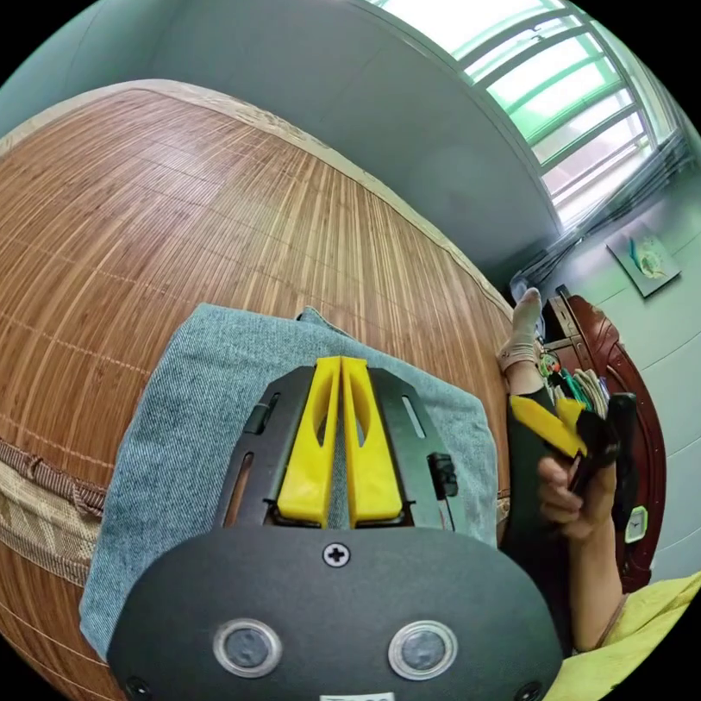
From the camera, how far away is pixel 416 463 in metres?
0.072

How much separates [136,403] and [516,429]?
0.617 meters

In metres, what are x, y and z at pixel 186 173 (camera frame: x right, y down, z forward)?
(-0.196, -0.222, 0.211)

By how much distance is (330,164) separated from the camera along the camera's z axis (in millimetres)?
473

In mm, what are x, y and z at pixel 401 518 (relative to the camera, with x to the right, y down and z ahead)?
(16, 48, 60)

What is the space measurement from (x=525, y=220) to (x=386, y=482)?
6.144 ft

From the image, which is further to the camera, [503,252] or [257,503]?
[503,252]

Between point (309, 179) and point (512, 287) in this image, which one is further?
point (512, 287)

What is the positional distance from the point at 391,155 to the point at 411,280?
994mm

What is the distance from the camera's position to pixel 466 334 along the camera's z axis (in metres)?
0.498

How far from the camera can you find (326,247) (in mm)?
305

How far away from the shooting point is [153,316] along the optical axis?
13.9 cm

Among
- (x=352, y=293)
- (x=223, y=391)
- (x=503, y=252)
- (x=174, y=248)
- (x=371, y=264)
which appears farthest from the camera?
(x=503, y=252)

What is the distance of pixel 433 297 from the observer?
0.453m

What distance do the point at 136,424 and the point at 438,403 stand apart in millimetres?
246

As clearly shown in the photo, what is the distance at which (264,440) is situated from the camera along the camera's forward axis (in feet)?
0.247

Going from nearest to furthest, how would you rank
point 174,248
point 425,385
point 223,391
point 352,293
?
point 223,391 < point 174,248 < point 425,385 < point 352,293

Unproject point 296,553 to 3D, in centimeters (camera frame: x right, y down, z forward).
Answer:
(-1.2, 4.6, 4.2)

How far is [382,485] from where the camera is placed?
0.217 feet

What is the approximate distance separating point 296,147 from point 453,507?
0.631m

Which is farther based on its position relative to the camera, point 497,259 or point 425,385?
point 497,259

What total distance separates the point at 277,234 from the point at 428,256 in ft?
1.365

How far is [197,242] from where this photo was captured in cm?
18.7
